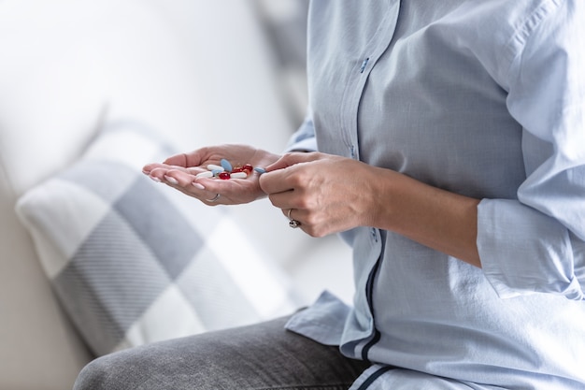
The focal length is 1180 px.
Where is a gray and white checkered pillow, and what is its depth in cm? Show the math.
Position in the image: (146, 250)
Opposite edges: (34, 188), (272, 317)
Size in the image = sqrt((272 - 34)^2 + (317 - 188)^2) = 271 px
Actual size ≈ 41.0 cm
Distance from the camera = focal length * actual size / size in the image = 1180 * 41.0 / 271 = 178.5 cm
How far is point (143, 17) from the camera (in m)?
2.06
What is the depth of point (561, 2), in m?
1.22
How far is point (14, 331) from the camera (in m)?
1.74
